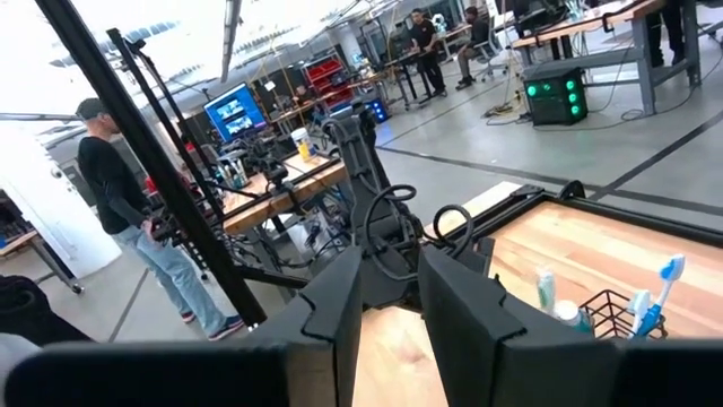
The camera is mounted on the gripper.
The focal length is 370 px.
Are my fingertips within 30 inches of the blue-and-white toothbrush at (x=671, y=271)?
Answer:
Yep.
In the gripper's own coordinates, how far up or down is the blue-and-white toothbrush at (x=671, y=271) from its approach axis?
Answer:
6.1 inches down.
